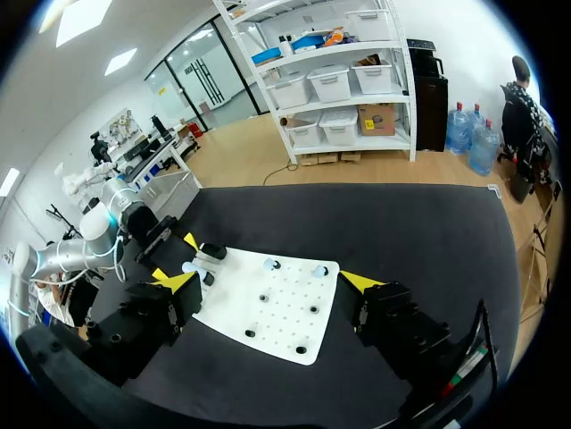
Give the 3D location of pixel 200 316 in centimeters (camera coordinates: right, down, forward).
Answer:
(-13.3, 19.5, 28.0)

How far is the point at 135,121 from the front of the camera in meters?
3.238

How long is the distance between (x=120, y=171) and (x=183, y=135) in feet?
7.549

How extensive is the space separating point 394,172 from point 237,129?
294.1cm

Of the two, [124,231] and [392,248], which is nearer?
[392,248]

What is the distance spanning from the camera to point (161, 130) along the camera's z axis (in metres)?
2.900

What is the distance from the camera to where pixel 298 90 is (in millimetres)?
1229

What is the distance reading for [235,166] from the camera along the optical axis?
91.87 inches

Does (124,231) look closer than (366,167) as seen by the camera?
Yes

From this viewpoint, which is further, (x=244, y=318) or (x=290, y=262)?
(x=290, y=262)

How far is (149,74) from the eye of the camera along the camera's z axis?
9.868ft

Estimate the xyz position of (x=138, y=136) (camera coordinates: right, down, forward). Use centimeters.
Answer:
(-323.4, -172.1, 341.1)

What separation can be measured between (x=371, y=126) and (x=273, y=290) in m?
1.594

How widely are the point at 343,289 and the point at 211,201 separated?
1.612 ft

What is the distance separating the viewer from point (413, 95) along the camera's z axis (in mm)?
878

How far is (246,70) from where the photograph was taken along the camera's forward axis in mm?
2784

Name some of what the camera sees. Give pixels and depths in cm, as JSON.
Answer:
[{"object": "board", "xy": [268, 308], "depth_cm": 25.6}]

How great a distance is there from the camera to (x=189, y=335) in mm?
264
